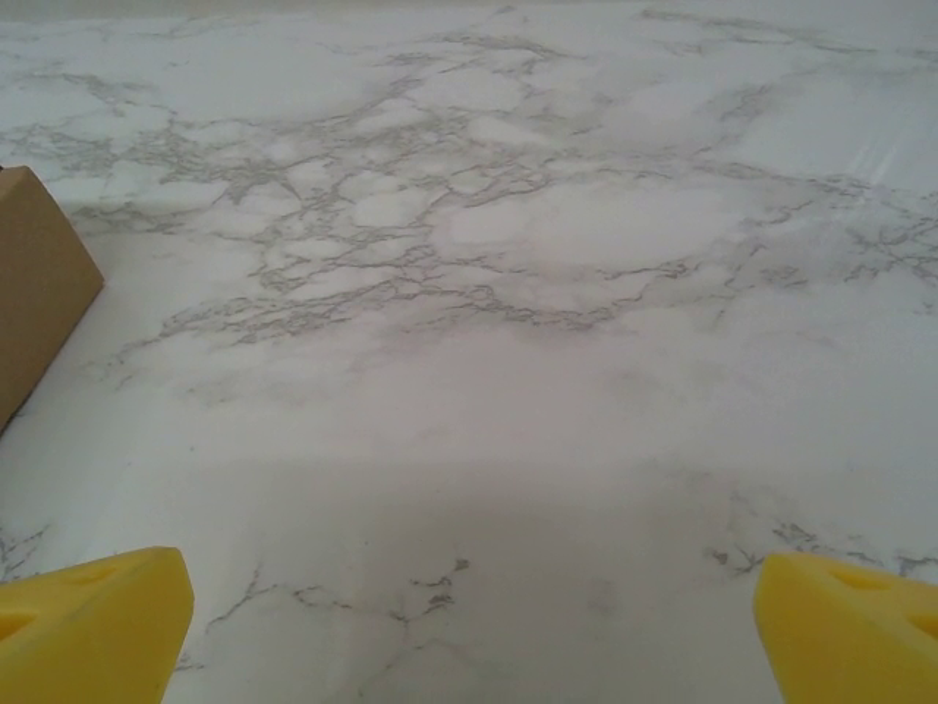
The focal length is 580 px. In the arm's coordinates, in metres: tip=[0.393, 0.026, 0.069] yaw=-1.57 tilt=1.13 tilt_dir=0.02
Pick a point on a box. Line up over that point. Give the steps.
Box: at (50, 277)
Where the gripper would land: (483, 660)
Gap right in the picture ≈ -0.144 m
Gap up in the picture ≈ 0.111 m
Picture right, in the arm's axes = (cos(yaw), sin(yaw)) = (cos(-1.57), sin(-1.57)) = (0.001, -1.000)
Picture up, in the arm's axes = (-sin(yaw), cos(yaw)) = (1.000, 0.001)
Move = gap right × picture right + gap up × picture up = -0.144 × (0.001, -1.000) + 0.111 × (1.000, 0.001) = (0.111, 0.144) m
Target = tip + move = (0.393, 0.026) + (0.111, 0.144) = (0.504, 0.170) m
Length of the move = √(0.111² + 0.144²) = 0.182 m
Lined up to begin with (within 0.02 m)? 0.182 ≥ 0.02, so no
